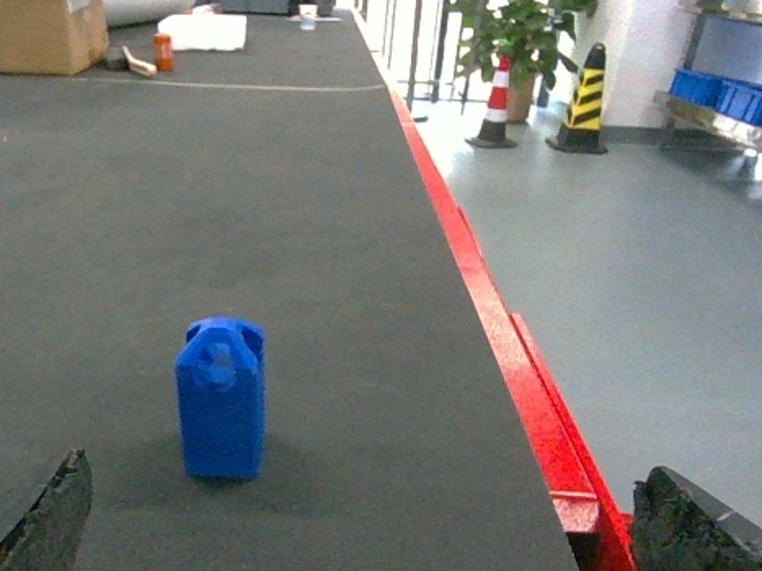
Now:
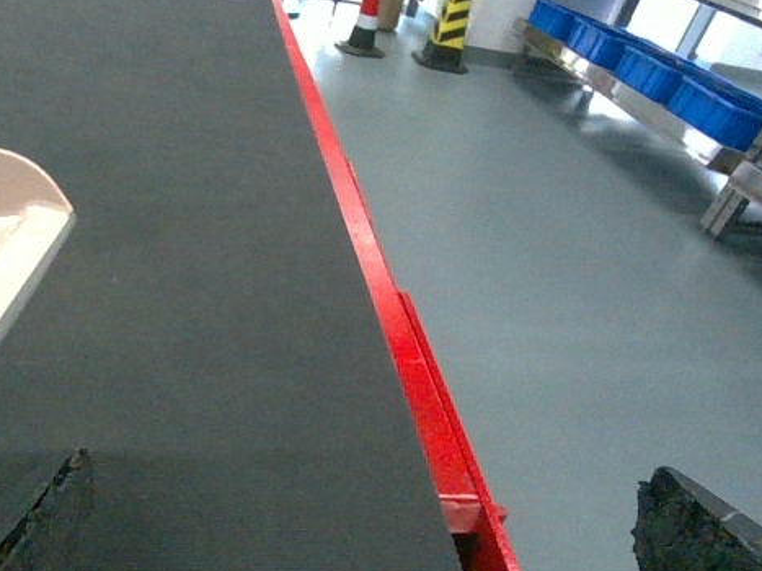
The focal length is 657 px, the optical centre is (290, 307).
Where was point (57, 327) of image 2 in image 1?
[178, 345]
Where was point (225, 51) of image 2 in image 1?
[344, 132]
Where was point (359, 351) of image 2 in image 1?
[466, 362]
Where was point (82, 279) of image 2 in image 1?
[203, 310]
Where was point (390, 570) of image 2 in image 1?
[493, 552]
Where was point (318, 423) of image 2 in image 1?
[421, 422]
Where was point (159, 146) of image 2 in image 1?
[278, 207]
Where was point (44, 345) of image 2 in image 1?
[166, 359]
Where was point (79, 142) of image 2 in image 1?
[208, 209]
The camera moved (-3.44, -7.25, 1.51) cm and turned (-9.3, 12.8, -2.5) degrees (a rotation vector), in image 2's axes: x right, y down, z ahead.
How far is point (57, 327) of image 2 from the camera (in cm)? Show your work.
Match in image 1: (178, 345)
Lens distortion: small
Without the rotation = (178, 345) rotated by (9.3, -12.8, 2.5) degrees = (18, 228)
Disparity in y = 228 - 327 = -99 px
Pixels from centre = 228 - 307 = -79 px
Depth = (focal length × move down - pixels from centre × move ahead) / disparity = (657 × (-7.25) - (-79) × 1.51) / (-99) = (-4763.25 - (-119.29)) / (-99) = -4643.96 / (-99) = 46.9 cm
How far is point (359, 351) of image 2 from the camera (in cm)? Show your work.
Match in image 1: (466, 362)
Lens distortion: small
Without the rotation = (466, 362) rotated by (9.3, -12.8, 2.5) degrees = (315, 259)
Disparity in y = 259 - 351 = -92 px
Pixels from centre = 259 - 307 = -48 px
Depth = (focal length × move down - pixels from centre × move ahead) / disparity = (657 × (-7.25) - (-48) × 1.51) / (-92) = (-4763.25 - (-72.48)) / (-92) = -4690.77 / (-92) = 51.0 cm
